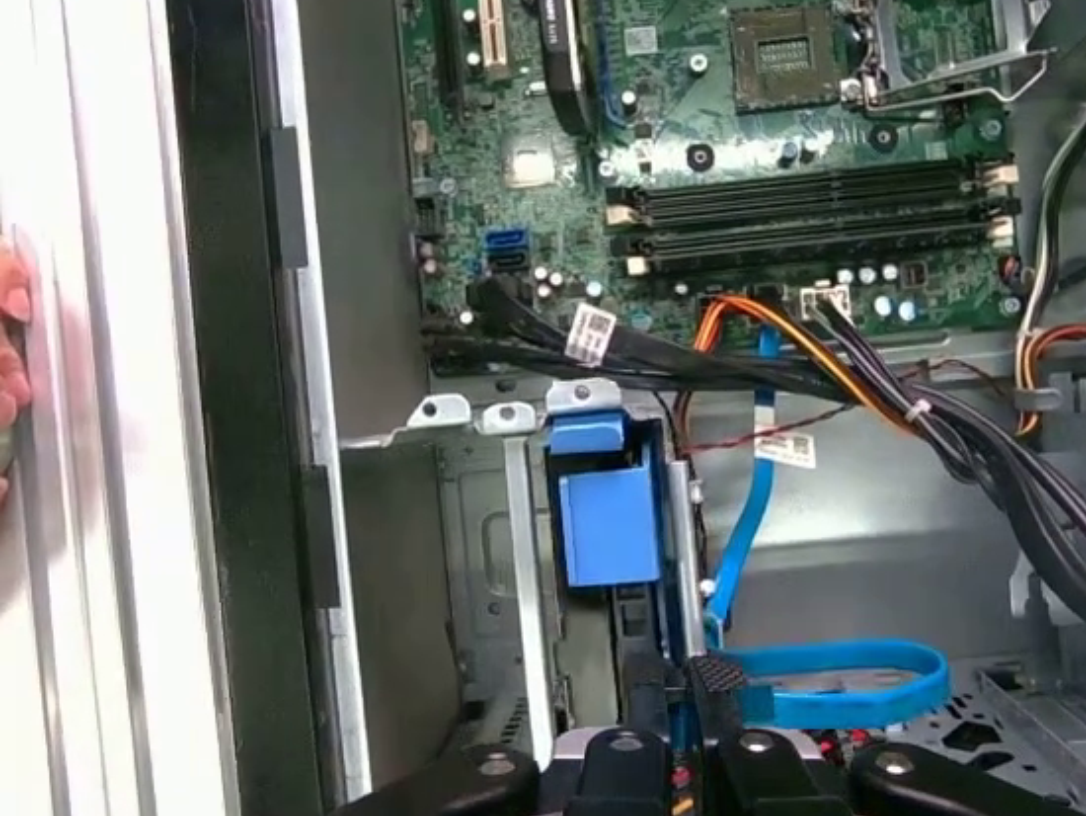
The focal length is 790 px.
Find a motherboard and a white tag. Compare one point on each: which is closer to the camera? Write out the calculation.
Motherboard: at (642, 133), depth ≈ 32.2 cm
White tag: at (595, 323), depth ≈ 24.9 cm
Comparison: 24.9 < 32.2
Closer: white tag
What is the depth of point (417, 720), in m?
0.27
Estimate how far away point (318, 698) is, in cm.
17.0
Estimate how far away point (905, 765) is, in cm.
10.7
